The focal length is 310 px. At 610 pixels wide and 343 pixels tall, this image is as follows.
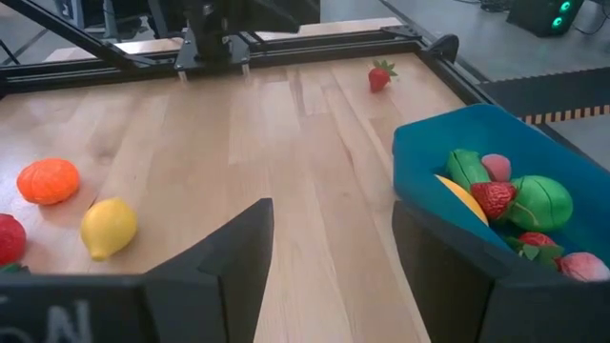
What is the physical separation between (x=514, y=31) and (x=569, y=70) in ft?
2.601

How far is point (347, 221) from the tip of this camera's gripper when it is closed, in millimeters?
199

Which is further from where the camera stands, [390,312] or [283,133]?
[283,133]

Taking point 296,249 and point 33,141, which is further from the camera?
point 33,141

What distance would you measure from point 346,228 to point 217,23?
0.384m

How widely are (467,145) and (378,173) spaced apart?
4.00 inches

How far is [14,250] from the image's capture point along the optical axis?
27.6 centimetres

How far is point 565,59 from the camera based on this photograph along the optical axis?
239.4 cm

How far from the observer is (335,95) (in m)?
0.473

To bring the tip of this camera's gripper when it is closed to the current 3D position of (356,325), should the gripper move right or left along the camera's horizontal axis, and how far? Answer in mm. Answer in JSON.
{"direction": "right", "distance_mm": 29}

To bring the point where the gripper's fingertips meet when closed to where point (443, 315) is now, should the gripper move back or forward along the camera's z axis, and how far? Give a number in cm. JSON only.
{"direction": "back", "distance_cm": 3.2}

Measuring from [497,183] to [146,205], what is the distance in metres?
0.340

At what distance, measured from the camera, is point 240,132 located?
0.415m

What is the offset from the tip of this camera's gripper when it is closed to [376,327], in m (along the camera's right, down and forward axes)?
(0.043, 0.100, 0.122)

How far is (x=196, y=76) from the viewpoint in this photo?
1.740 feet

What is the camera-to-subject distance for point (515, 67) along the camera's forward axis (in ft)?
7.676

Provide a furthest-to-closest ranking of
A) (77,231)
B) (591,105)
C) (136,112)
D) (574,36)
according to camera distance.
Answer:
(574,36), (591,105), (136,112), (77,231)

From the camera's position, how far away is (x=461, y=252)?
2.76 inches

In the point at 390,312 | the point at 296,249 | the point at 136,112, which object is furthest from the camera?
the point at 136,112

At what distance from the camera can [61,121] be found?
1.486 feet

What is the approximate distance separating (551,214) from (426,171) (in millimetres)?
106

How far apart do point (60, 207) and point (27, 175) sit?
0.142 ft

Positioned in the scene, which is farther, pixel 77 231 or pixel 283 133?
pixel 283 133

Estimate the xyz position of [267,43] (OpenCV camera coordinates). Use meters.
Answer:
(-0.068, -0.233, 0.570)

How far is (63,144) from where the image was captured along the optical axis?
0.412 meters

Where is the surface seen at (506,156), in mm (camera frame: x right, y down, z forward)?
(212, -14, 323)

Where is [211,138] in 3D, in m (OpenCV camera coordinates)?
(-0.123, -0.041, 0.408)
